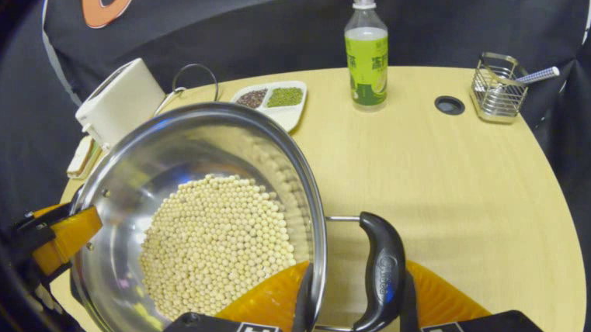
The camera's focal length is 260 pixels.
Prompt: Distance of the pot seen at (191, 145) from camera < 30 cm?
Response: yes

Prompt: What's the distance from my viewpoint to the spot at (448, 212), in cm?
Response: ~26.0 cm

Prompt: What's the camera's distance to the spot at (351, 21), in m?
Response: ~0.295 m

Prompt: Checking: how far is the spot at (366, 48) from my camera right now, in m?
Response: ~0.306 m

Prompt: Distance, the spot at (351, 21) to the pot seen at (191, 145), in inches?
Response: ~11.1 in

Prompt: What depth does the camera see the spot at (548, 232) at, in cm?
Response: ~18.7 cm

